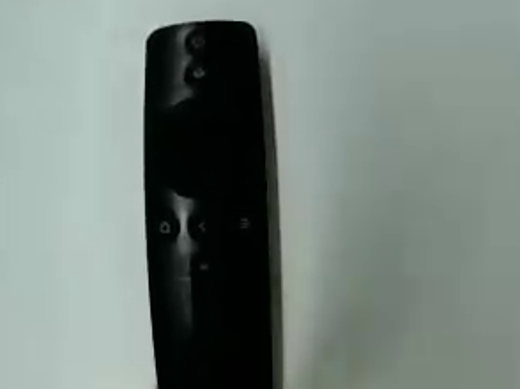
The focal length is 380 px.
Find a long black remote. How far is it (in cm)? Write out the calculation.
Pixel: (207, 154)
Endpoints: (149, 250), (267, 244)
Span in pixels = sqrt((267 - 149)^2 + (250 - 244)^2) = 118 px
Real span ≈ 3.5 cm
Depth = focal length * real span / span in pixels = 380 * 3.5 / 118 = 11.3 cm
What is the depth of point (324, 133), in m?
0.126
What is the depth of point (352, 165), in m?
0.125
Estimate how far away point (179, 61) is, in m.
0.104
